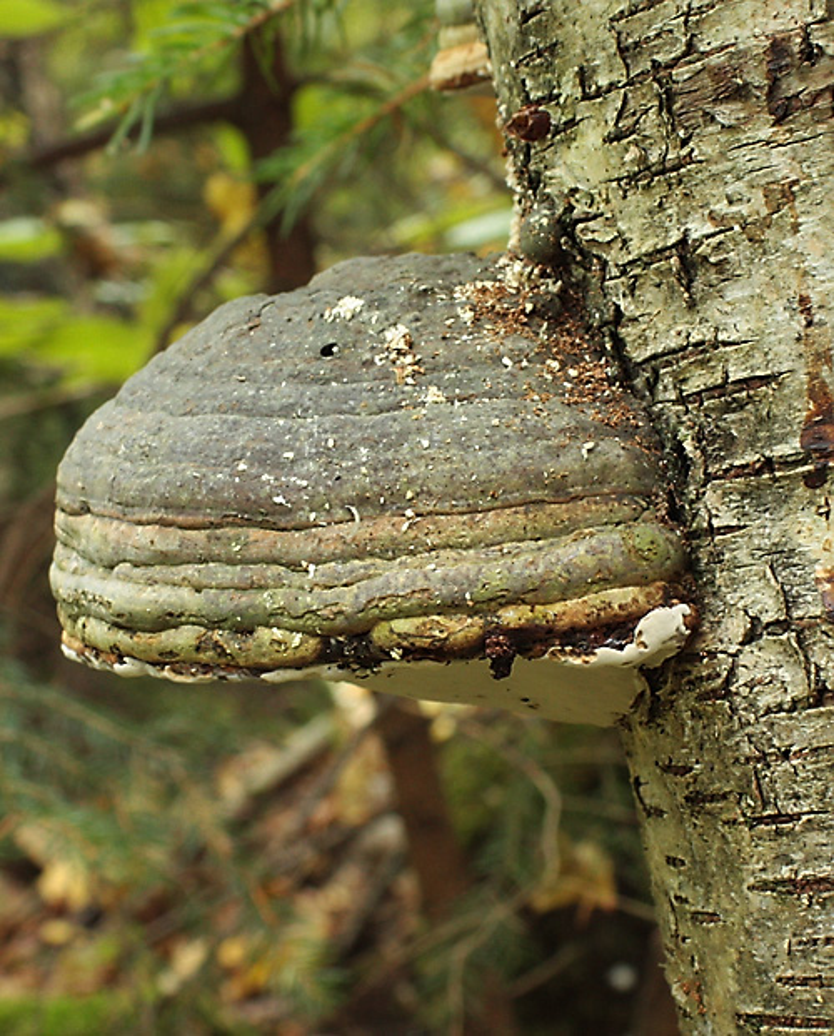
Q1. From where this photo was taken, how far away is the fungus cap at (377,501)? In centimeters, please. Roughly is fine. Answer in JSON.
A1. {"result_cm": 32}

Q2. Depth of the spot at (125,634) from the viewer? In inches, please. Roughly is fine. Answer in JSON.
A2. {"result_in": 14}

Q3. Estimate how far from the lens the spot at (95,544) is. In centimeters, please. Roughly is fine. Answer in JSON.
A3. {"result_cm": 35}

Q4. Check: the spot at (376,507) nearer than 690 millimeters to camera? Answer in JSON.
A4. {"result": true}

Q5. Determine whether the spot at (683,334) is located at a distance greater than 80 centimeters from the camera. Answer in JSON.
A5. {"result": false}

